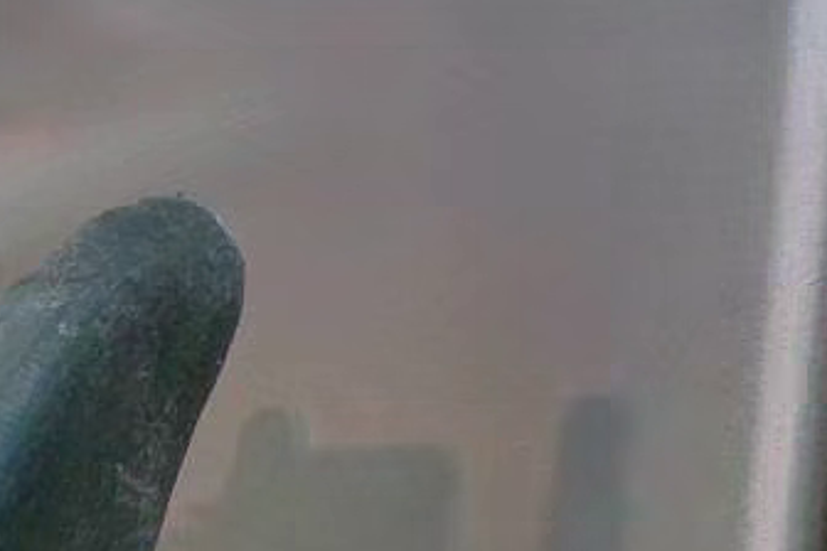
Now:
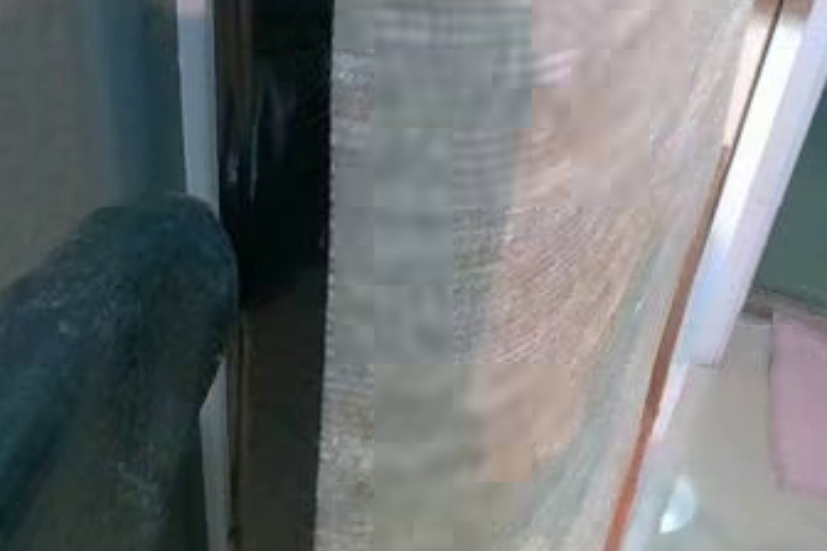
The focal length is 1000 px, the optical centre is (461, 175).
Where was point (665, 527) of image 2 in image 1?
out of view
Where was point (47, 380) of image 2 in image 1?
on the gripper
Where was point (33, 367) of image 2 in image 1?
on the gripper
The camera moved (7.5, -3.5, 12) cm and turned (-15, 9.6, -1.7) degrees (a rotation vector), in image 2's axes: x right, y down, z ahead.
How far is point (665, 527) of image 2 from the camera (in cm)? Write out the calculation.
Match in image 1: out of view, so can't triangulate
Estimated depth: about 101.3 cm
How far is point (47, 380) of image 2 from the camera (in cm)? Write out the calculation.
Match in image 1: it moves with the camera, so can't triangulate
Estimated depth: about 6.5 cm
